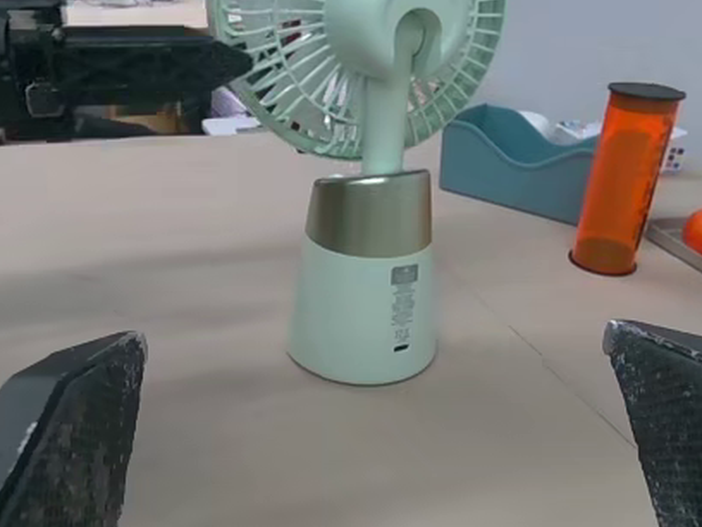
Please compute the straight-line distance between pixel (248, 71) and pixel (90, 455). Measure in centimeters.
24.2
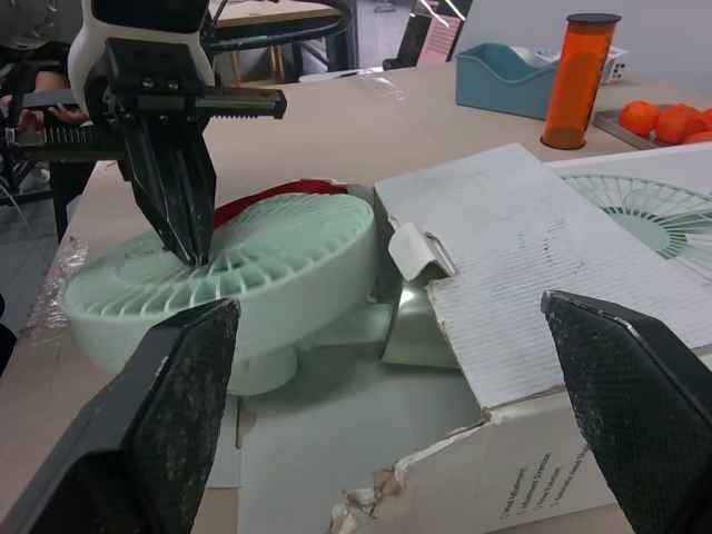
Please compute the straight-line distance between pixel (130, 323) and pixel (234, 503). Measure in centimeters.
9.0
